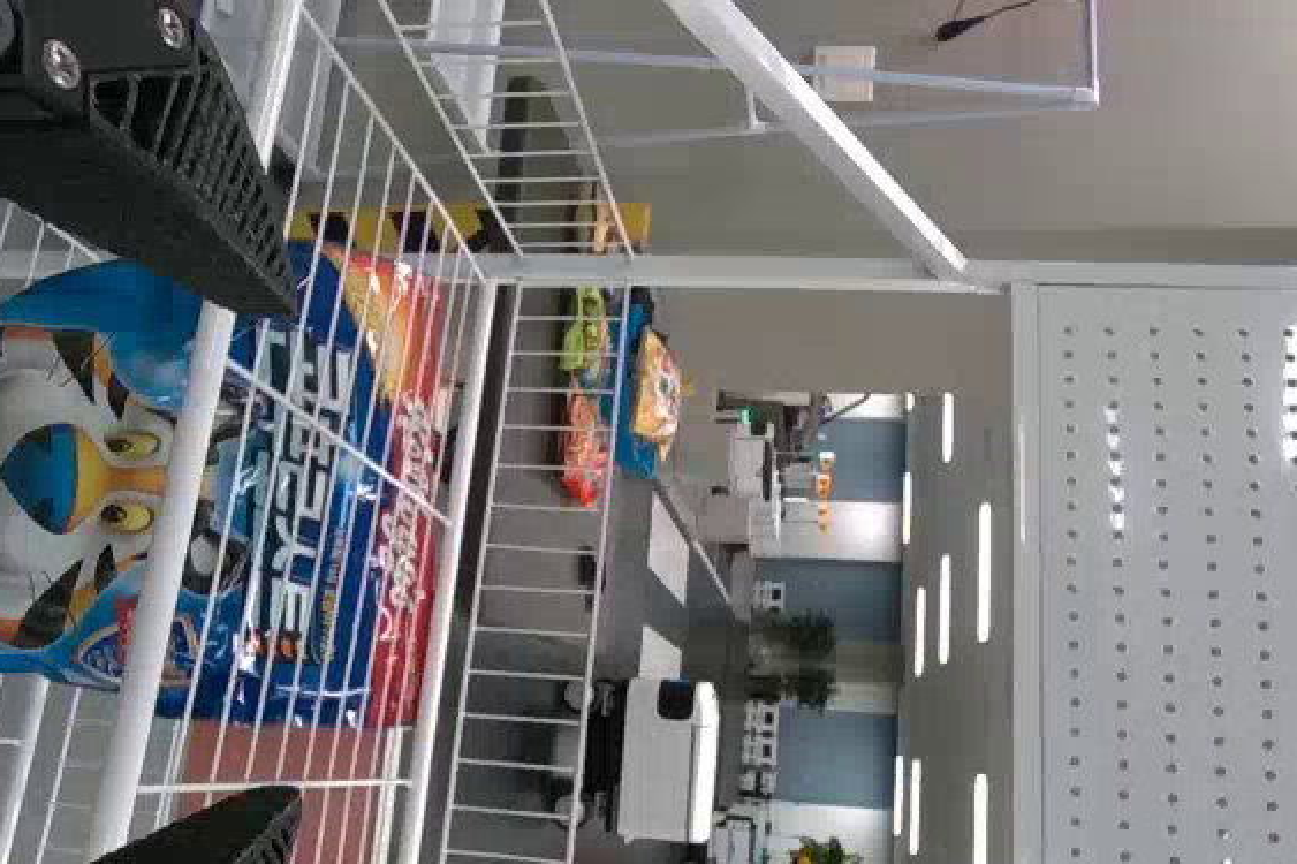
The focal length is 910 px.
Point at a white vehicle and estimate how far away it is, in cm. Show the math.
Pixel: (655, 726)
Edges: (627, 837), (640, 679)
Apparent size = √((640 - 627)² + (837 - 679)²) = 159 px
Real size ≈ 70.2 cm
Depth = focal length · real size / apparent size = 910 · 70.2 / 159 = 401.8 cm
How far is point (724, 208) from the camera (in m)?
1.771
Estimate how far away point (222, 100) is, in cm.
12.6
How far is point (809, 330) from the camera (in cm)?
199.9
